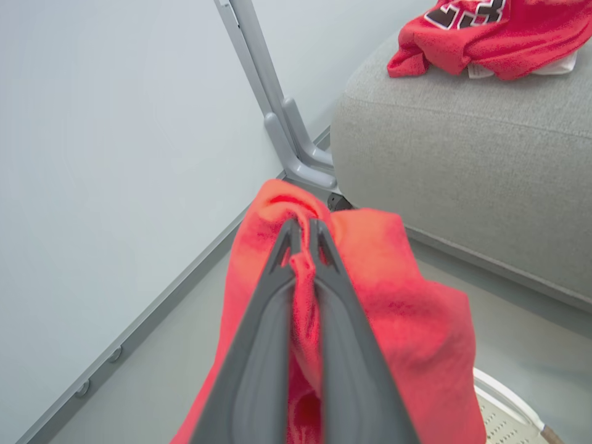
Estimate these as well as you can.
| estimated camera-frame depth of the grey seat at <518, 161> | 32.1cm |
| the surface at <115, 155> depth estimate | 47.3cm |
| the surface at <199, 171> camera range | 59.6cm |
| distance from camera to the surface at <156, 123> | 50.3cm |
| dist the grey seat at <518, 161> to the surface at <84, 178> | 57.7cm |
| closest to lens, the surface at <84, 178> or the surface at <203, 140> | the surface at <84, 178> |
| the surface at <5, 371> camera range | 45.3cm |
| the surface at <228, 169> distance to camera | 64.7cm |
